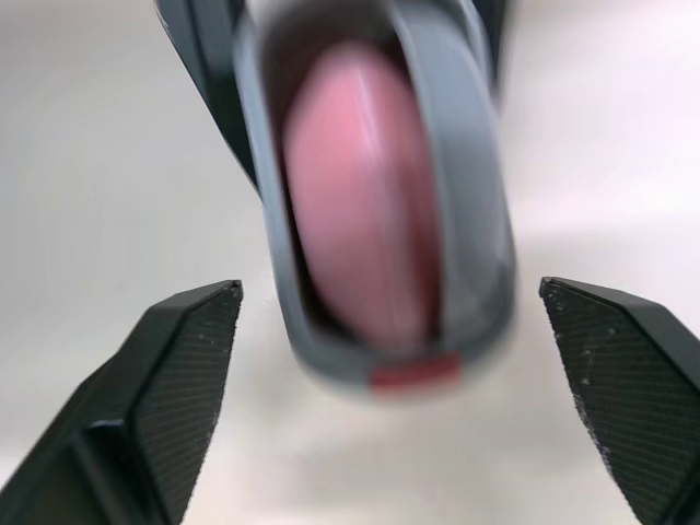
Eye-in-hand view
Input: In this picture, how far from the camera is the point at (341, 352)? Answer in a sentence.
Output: It's about 8.9 cm away.
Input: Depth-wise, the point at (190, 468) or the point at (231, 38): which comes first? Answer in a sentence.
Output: The point at (190, 468) is nearer the lens.
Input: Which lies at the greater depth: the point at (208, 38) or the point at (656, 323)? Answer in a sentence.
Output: I think the point at (208, 38).
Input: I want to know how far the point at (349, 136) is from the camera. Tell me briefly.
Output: Looks like 8.1 cm.
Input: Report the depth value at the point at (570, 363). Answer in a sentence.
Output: That's 8.9 cm.
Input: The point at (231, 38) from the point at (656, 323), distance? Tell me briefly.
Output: ~10.1 cm
